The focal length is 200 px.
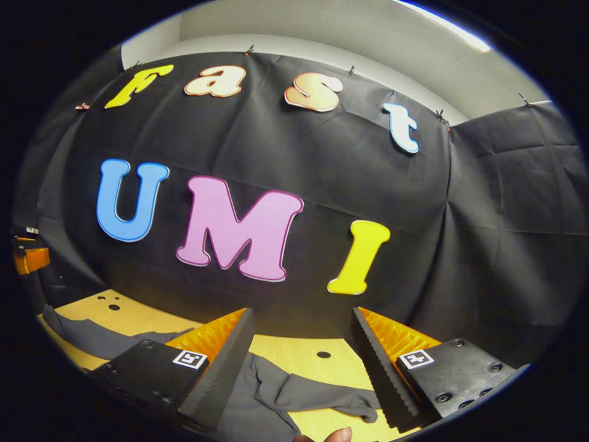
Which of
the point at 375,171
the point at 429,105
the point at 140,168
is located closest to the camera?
the point at 140,168

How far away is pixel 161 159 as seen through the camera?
0.537 m

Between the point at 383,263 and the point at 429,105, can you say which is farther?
the point at 429,105

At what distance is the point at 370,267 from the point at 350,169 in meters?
0.423

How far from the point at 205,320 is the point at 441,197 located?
123.3cm

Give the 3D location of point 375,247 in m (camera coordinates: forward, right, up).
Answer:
(0.684, 0.303, -0.110)

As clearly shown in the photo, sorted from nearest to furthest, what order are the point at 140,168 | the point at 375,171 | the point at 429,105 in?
the point at 140,168, the point at 375,171, the point at 429,105

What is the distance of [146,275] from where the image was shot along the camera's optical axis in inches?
21.18

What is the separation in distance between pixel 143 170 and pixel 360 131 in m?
0.834

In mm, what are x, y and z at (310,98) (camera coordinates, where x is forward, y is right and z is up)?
(655, 57, 567)

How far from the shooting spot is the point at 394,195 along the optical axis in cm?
70.1

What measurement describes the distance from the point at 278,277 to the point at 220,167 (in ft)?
1.496

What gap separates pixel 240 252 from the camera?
0.596 meters

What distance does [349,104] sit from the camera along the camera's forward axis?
68.9 centimetres

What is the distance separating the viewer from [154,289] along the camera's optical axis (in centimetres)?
55.8

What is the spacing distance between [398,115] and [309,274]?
94.2 centimetres

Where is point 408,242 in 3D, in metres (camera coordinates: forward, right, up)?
(0.723, 0.481, -0.102)

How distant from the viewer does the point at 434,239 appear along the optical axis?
75.1 cm

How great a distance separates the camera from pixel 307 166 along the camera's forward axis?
0.640 meters

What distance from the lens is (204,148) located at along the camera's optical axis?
1.937 feet

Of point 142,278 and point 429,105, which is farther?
point 429,105

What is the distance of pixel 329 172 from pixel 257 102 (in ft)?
1.372
